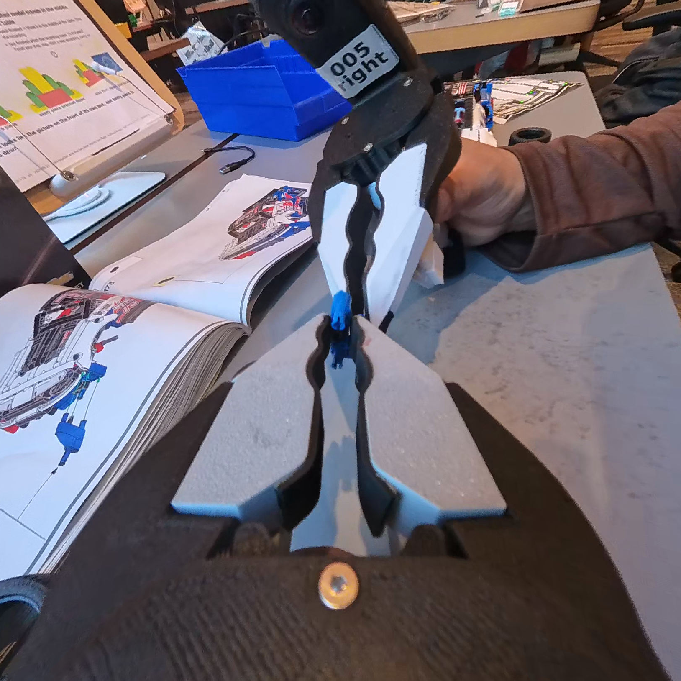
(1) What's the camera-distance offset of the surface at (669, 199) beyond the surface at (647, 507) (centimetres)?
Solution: 9.4 centimeters.
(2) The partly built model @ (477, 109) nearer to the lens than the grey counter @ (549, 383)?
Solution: No.
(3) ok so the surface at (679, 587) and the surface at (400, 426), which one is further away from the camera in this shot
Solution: The surface at (679, 587).
